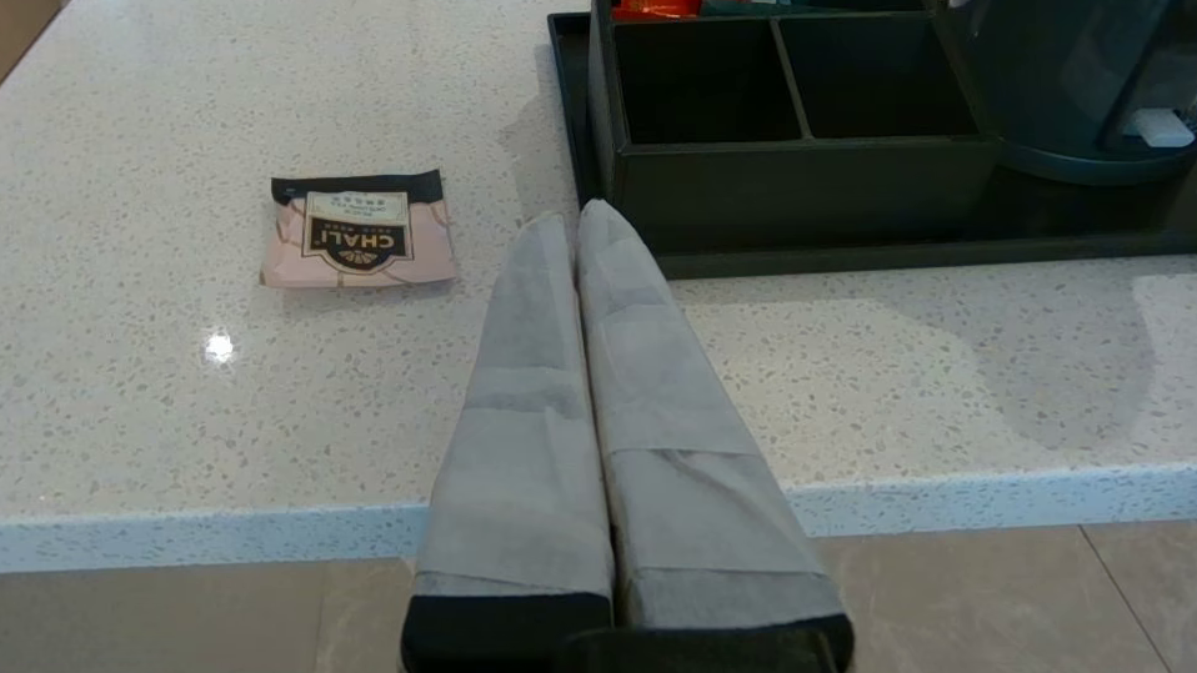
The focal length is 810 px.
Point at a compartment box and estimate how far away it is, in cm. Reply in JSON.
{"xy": [799, 134], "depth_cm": 34.7}
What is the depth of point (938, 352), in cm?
33.8
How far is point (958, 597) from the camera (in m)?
1.120
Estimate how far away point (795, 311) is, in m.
0.359
